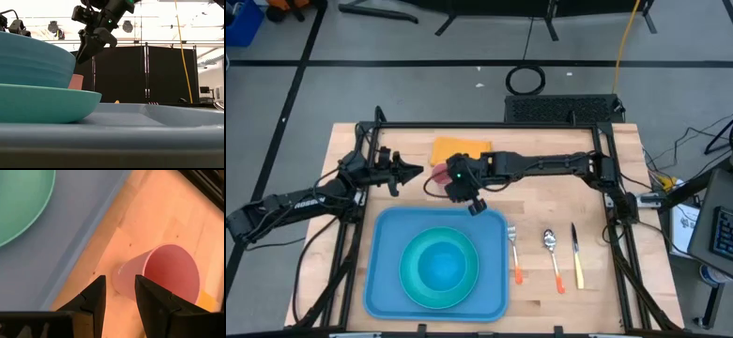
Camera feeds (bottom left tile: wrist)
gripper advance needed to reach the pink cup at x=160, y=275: 9.4 centimetres
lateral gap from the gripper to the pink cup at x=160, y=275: 6.7 centimetres to the right
